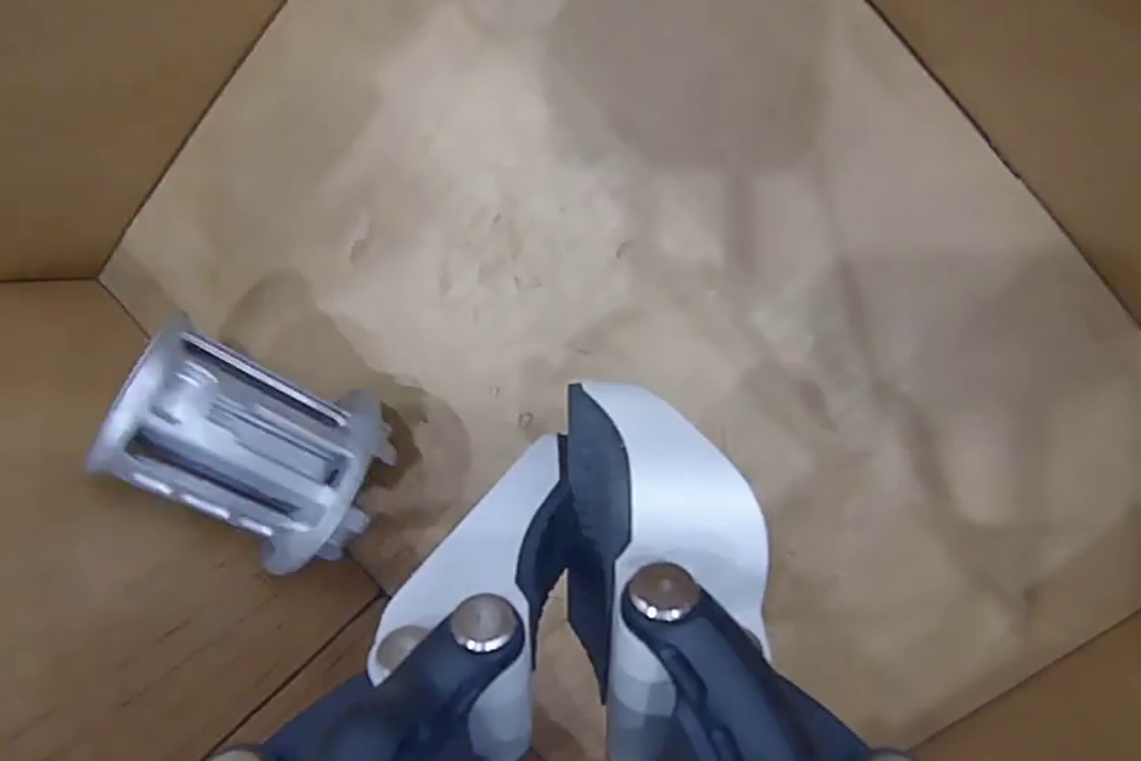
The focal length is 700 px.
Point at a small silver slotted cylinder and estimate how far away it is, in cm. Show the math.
Position in the image: (237, 447)
Endpoints: (127, 378), (360, 505)
Apparent span = √((360 - 127)² + (505 - 378)²) = 265 px
True span ≈ 6.1 cm
Depth = focal length × true span / apparent span = 700 × 6.1 / 265 = 16.1 cm
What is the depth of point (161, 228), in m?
0.23
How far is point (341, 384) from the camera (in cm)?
22.2
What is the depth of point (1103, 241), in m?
0.16
